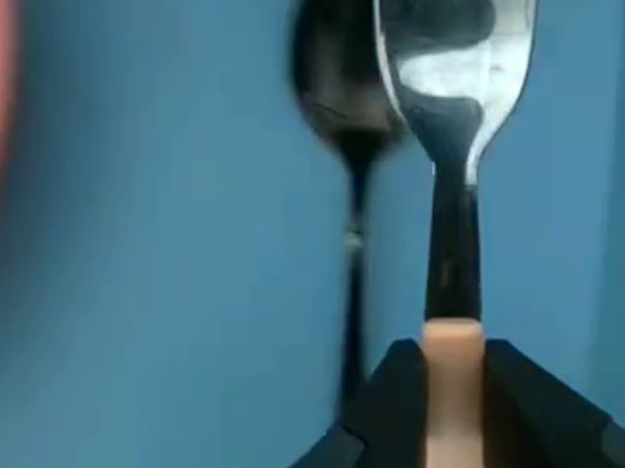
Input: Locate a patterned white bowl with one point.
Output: This image doesn't seem to have a patterned white bowl in it.
Input: For this photo, is the fork or the point at [197, 297] closer to the camera?
Output: Should be the fork.
Input: Distance of the point at [616, 75] from the lens in meters?
Output: Roughly 0.168 m from the viewpoint.
